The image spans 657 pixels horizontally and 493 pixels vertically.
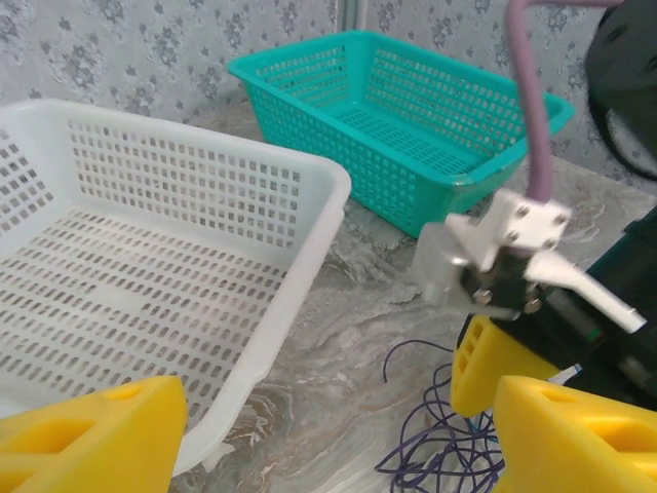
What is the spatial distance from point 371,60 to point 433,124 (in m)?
0.147

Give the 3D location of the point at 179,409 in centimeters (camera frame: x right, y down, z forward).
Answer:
(-3.5, 3.7, 9.1)

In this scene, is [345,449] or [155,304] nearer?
[345,449]

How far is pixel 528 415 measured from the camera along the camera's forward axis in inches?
3.08

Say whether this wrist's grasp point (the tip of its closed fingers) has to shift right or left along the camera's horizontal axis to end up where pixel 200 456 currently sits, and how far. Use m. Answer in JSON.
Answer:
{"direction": "left", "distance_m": 0.058}

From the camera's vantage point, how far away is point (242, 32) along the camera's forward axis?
2.041 feet

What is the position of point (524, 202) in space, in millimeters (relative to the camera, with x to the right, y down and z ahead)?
(62, -14, 131)

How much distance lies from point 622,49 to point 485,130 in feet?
1.403

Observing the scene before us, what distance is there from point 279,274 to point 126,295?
134mm

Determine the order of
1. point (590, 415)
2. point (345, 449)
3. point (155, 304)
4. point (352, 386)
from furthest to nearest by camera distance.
1. point (155, 304)
2. point (352, 386)
3. point (345, 449)
4. point (590, 415)

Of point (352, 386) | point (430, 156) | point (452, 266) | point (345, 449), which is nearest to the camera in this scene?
point (452, 266)

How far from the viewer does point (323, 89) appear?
611mm

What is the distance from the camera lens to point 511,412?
85mm

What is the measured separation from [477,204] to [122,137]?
394mm

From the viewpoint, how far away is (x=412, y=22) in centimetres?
70.1

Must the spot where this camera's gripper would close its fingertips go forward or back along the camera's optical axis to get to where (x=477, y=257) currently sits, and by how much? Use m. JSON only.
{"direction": "forward", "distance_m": 0.052}

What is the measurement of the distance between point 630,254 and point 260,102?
430 mm

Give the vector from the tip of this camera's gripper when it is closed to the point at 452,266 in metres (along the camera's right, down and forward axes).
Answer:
(0.042, -0.028, 0.054)

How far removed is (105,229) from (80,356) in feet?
0.496

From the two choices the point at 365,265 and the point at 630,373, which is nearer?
the point at 630,373

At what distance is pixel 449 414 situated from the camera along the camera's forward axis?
0.973 ft

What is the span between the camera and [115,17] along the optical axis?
0.481m

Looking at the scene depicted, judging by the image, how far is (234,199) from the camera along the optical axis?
0.382 meters

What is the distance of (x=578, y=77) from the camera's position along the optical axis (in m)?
0.577

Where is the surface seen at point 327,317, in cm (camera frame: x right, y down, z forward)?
(-0.5, 6.2, 35.4)

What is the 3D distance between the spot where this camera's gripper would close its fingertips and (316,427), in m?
0.214
